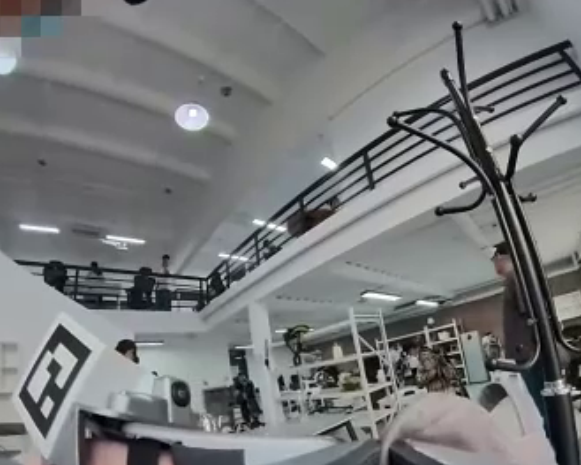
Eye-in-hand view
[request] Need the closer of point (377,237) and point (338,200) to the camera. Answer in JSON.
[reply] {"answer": "point (377,237)"}
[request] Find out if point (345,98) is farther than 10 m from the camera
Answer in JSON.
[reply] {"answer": false}
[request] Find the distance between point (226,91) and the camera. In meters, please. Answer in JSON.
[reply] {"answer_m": 4.72}
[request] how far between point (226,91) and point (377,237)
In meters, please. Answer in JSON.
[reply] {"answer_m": 3.71}
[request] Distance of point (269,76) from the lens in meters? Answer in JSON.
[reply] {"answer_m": 4.92}
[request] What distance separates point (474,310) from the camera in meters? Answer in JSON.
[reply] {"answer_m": 4.48}
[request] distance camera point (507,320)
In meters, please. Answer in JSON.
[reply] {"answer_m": 1.24}
